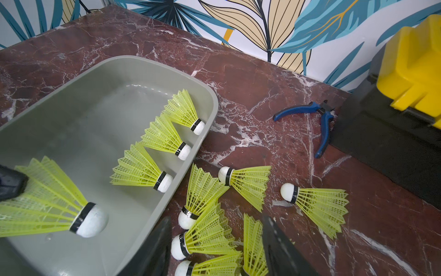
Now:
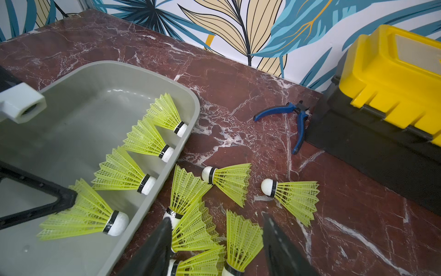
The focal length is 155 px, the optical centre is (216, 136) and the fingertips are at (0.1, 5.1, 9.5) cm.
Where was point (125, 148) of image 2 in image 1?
[142, 144]
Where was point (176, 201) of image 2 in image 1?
[193, 201]
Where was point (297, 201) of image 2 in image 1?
[321, 210]
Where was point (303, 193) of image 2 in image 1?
[329, 202]
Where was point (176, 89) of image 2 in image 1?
[194, 85]
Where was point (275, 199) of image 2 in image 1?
[295, 206]
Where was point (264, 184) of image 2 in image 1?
[284, 189]
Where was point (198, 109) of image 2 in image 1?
[217, 106]
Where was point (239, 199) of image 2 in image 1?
[258, 203]
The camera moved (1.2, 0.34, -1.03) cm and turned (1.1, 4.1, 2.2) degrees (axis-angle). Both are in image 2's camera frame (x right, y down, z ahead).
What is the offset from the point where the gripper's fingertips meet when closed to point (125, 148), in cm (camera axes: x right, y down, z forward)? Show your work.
In image 1: (142, 144)
Lens distortion: small
With the camera's turn undone = (142, 144) rotated by (-1.1, -4.1, -2.2) degrees = (128, 151)
Parallax in x = 128 - 125 = 3 px, too small to triangulate
Depth by eye: about 24.8 cm
Right of the camera: about -14.7 cm
Down from the camera: about 1.8 cm
From the fingertips = (right, down, depth) - fingertips = (-14.7, 1.8, 24.8) - (0.1, 5.1, 9.5) = (-14.8, -3.3, 15.3) cm
Would closing now pinch that exact spot? no
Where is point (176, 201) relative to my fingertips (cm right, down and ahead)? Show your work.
In image 1: (193, 201)
Lens distortion: small
With the camera's turn undone = (193, 201) rotated by (-1.1, -4.1, -2.2) degrees = (184, 206)
Parallax in x = 184 - 176 = 8 px, too small to triangulate
Depth by eye: about 22.1 cm
Right of the camera: about -5.7 cm
Down from the camera: about 8.7 cm
From the fingertips = (right, down, depth) - fingertips = (-5.7, 8.7, 22.1) - (0.1, 5.1, 9.5) = (-5.8, 3.6, 12.6) cm
Would closing now pinch that exact spot? no
